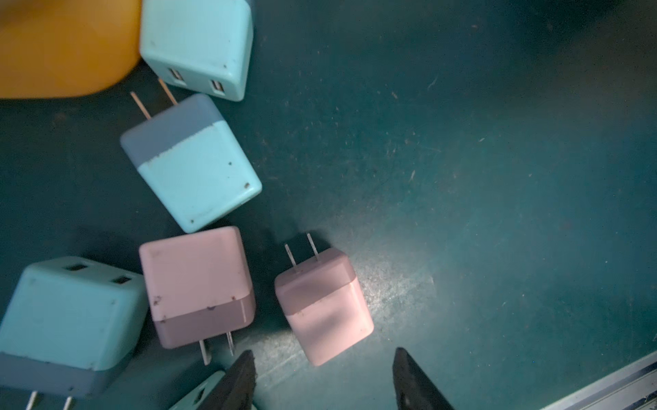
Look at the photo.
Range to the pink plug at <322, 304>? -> 11.3cm
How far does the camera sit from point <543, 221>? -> 17.7cm
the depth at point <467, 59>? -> 15.2cm
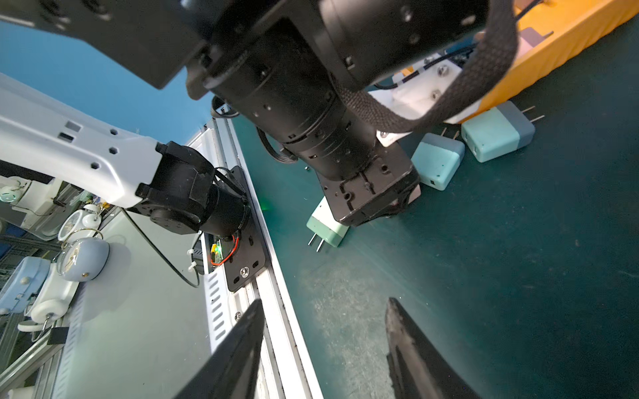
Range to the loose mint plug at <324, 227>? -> 25.9cm
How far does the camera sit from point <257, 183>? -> 38.7cm
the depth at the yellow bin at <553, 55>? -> 20.1cm
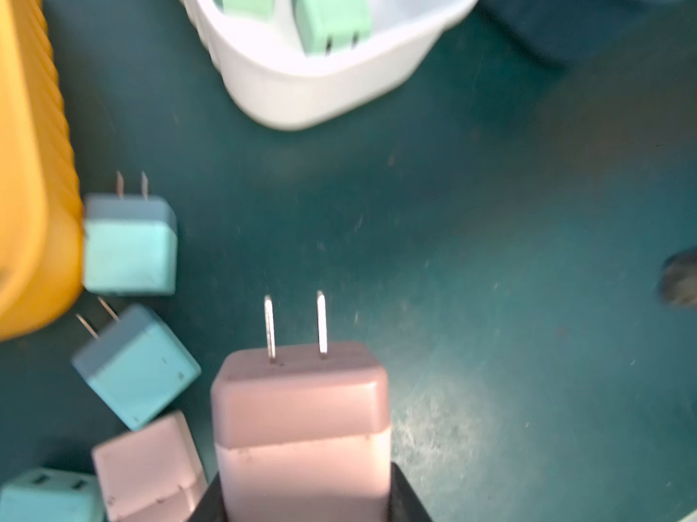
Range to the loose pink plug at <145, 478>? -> 13.5cm
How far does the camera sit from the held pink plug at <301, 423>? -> 6.7cm
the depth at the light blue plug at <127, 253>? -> 14.9cm
